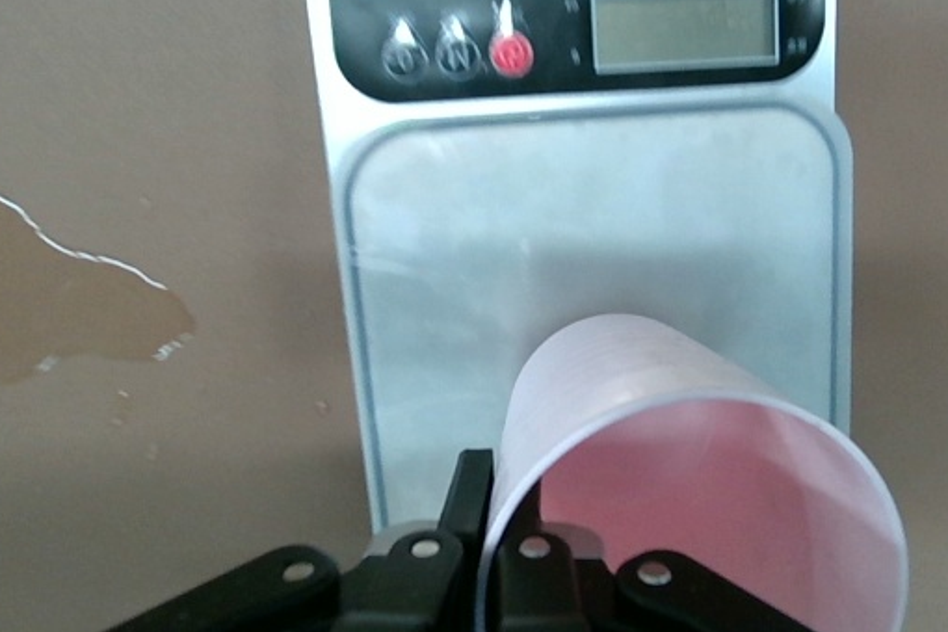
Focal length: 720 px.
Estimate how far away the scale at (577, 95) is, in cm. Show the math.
Real span ≈ 14.2 cm
Opposite edges: (335, 224), (850, 162)
Span in pixels = √((850 − 335)² + (224 − 162)²) = 519 px
Distance = focal length × real span ÷ span in pixels = 720 × 14.2 ÷ 519 = 19.7 cm
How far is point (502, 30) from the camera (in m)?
0.20
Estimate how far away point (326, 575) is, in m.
0.11
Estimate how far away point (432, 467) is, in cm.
20.4
